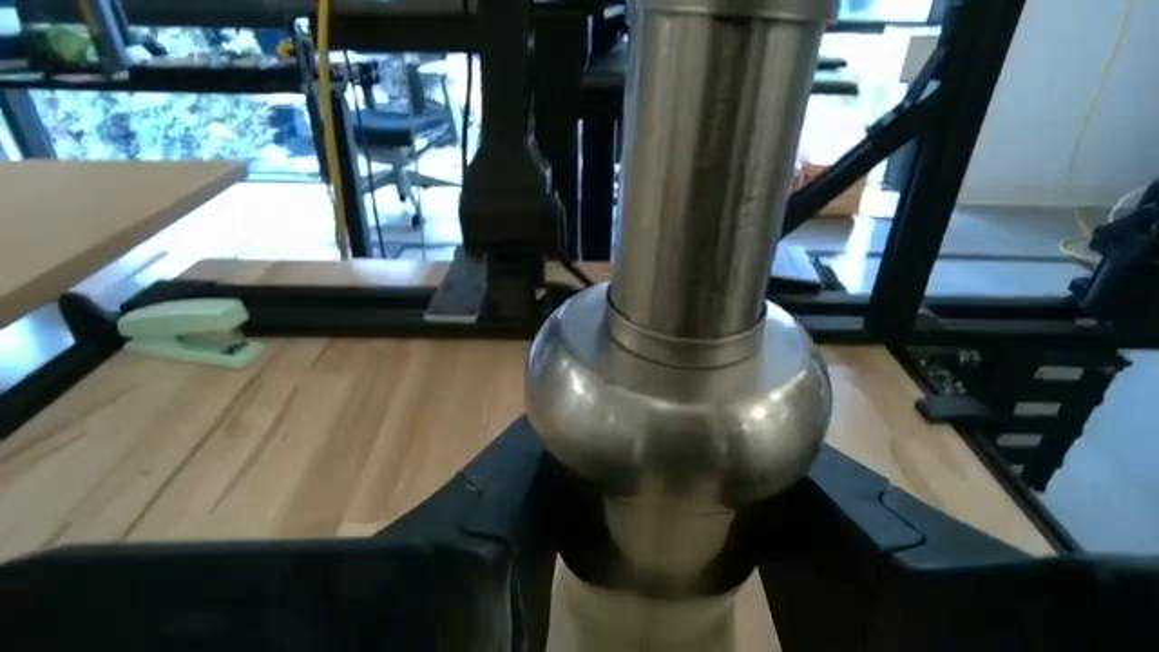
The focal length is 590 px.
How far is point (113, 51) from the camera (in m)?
1.516
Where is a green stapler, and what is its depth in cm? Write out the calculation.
Position in the image: (183, 328)
Endpoints: (122, 334), (239, 334)
Apparent span = 239 - 122 = 117 px
Physical span ≈ 10.4 cm
Depth = focal length × physical span / apparent span = 590 × 10.4 / 117 = 52.4 cm
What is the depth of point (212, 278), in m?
0.664
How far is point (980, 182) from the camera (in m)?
2.785
